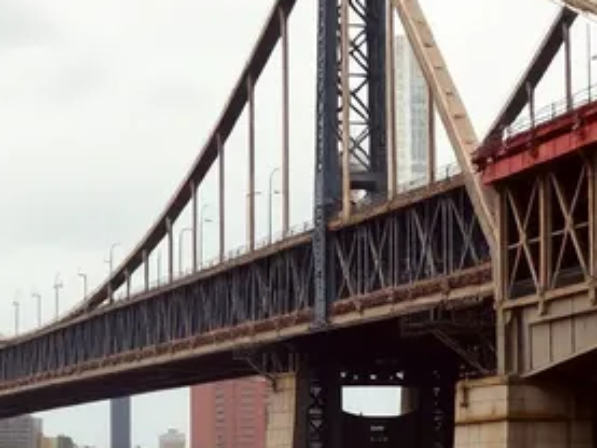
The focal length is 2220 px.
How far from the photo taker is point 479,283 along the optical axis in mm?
69636

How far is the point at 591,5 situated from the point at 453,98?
27.8 feet

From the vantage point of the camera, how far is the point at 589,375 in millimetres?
61298

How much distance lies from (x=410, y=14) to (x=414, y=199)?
6.36m

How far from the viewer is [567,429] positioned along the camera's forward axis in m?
59.9

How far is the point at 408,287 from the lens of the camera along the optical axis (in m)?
76.0

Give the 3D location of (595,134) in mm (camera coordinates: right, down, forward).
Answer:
(7565, -2274, 56646)

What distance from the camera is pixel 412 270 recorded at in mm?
77382

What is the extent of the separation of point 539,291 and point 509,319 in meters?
1.98

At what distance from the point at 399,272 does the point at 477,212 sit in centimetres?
1568

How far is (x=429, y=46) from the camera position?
72.3 m

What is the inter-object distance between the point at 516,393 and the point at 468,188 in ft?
24.9

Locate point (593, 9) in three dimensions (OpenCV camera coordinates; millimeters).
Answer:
(8133, -5905, 61393)

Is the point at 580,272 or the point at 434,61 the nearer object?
the point at 580,272

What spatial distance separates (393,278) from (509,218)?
16.5 metres

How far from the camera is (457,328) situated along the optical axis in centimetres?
6805

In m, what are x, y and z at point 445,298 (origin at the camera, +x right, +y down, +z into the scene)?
(4.67, 2.37, 70.87)

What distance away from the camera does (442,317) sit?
69488mm

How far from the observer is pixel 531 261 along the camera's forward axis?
6156cm
